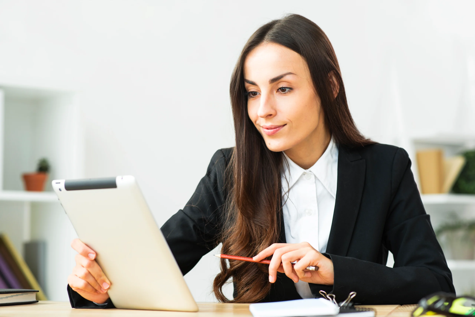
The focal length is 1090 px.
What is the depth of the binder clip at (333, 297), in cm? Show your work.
Endpoints: (319, 292), (356, 294)
Actual span ≈ 7.0 cm
Apparent span = √((356 − 319)² + (294 − 292)²) = 37 px
Distance = focal length × actual span ÷ apparent span = 1090 × 7.0 ÷ 37 = 206.2 cm
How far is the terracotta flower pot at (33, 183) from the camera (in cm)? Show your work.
Endpoints: (21, 176), (47, 176)
Actual span ≈ 6.6 cm
Apparent span = 47 − 21 = 26 px
Distance = focal length × actual span ÷ apparent span = 1090 × 6.6 ÷ 26 = 276.7 cm
